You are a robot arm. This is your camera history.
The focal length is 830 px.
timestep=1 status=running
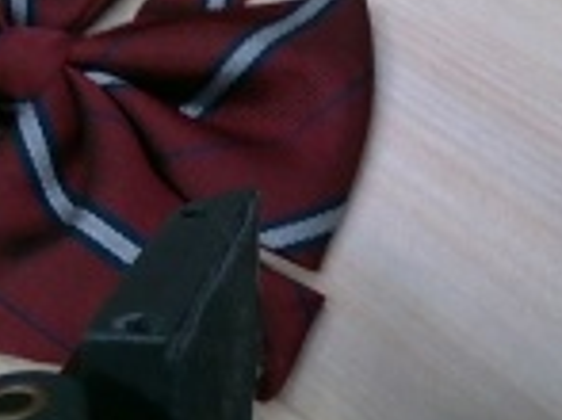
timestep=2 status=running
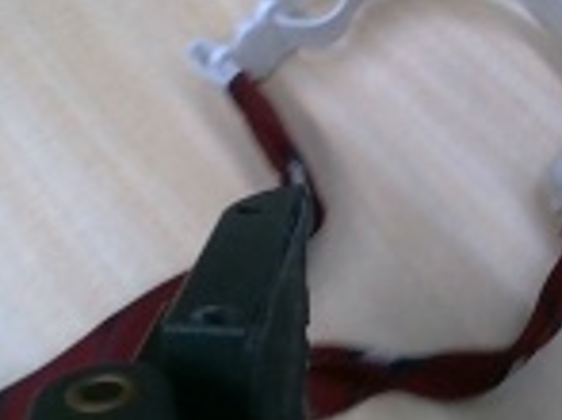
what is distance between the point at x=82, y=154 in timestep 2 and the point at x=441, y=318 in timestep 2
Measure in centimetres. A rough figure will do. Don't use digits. Eight centimetres.
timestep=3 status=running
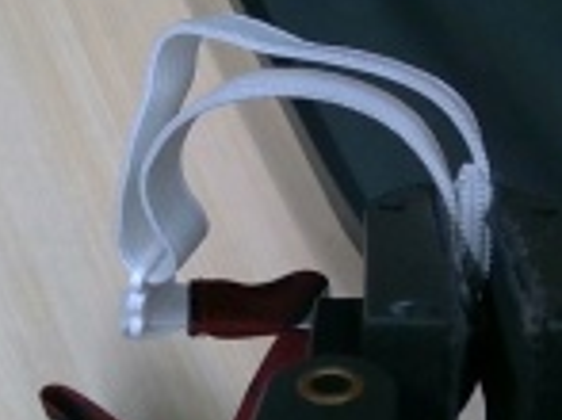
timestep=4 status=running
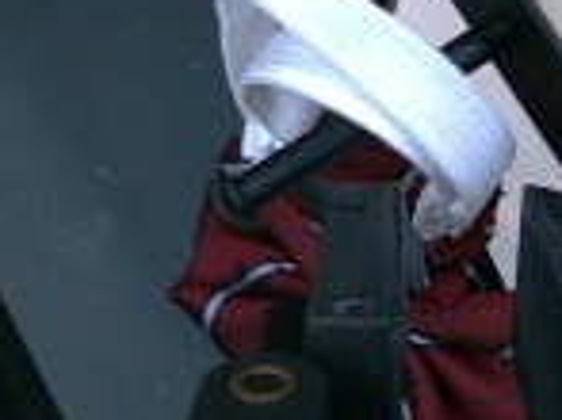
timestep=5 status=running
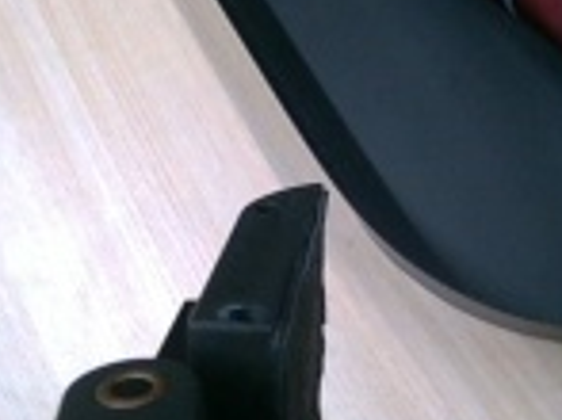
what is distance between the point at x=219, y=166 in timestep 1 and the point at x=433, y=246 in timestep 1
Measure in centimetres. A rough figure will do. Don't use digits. Four centimetres.
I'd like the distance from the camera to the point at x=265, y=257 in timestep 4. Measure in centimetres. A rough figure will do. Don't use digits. Twenty-six centimetres.
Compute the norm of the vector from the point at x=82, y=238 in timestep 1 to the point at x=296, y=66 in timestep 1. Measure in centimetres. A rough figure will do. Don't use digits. Five centimetres.
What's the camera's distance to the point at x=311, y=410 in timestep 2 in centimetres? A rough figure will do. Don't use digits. Fifteen centimetres.
